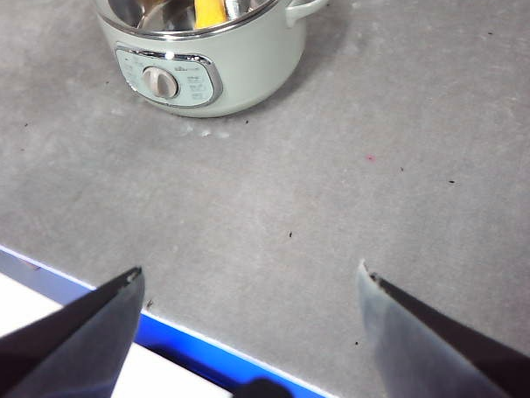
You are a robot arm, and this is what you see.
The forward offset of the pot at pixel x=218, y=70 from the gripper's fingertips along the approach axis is 31.8 cm.
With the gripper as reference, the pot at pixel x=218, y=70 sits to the left.
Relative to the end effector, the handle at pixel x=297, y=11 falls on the right.
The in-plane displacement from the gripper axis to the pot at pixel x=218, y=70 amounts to 4.0 cm left and 5.0 cm up.
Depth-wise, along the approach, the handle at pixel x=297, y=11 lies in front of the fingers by 33.6 cm.
